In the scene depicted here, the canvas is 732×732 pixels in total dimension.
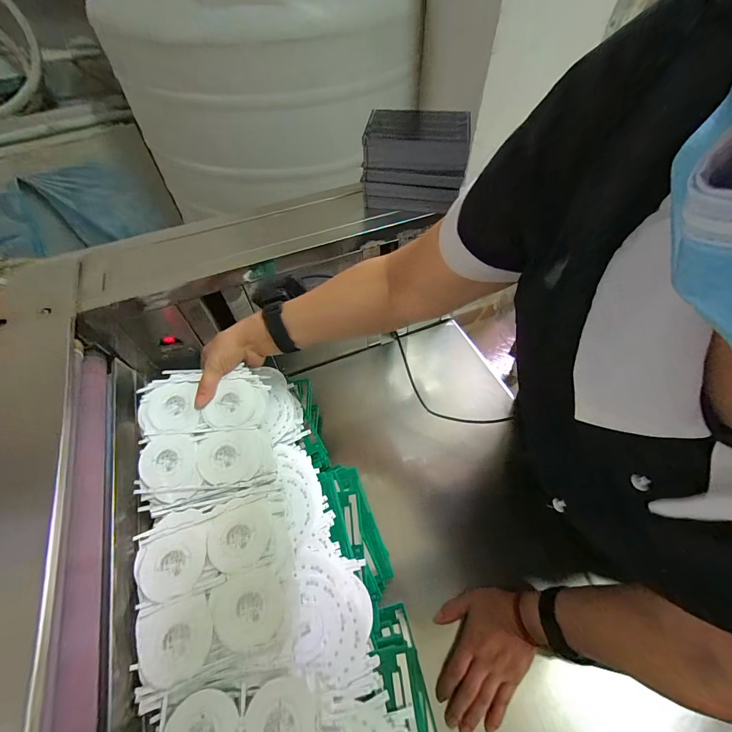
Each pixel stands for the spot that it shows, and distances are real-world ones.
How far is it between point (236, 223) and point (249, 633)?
0.54 m

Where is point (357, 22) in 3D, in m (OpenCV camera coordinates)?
(-0.020, -0.842, 0.854)

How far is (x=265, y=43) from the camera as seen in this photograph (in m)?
0.76

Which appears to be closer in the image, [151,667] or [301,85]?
[151,667]

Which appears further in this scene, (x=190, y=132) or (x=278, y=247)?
(x=190, y=132)

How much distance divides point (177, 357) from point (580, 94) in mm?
589

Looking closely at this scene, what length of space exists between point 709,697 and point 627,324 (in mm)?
280

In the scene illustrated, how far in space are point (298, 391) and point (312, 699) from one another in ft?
1.28

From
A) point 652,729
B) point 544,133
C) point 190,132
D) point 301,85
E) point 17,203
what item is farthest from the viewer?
point 17,203

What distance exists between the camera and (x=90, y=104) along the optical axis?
124.3 centimetres

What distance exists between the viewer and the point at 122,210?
1398mm

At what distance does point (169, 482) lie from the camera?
41.4cm

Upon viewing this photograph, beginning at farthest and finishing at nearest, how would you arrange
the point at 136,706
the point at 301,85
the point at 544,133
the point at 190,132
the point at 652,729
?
the point at 190,132 → the point at 301,85 → the point at 652,729 → the point at 136,706 → the point at 544,133

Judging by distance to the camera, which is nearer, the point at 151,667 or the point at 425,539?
the point at 151,667

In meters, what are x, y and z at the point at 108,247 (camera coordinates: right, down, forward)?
(-0.385, -0.178, 0.522)

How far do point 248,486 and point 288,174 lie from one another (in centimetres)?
92.3

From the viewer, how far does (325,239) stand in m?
0.52

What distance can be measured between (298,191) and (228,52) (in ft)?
1.16

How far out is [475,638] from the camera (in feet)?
1.43

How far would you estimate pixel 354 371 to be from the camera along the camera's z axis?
765mm

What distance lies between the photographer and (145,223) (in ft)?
4.88

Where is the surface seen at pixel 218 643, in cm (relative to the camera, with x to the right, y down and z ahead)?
(-13.9, 26.1, 32.7)

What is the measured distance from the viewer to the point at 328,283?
42.1 cm
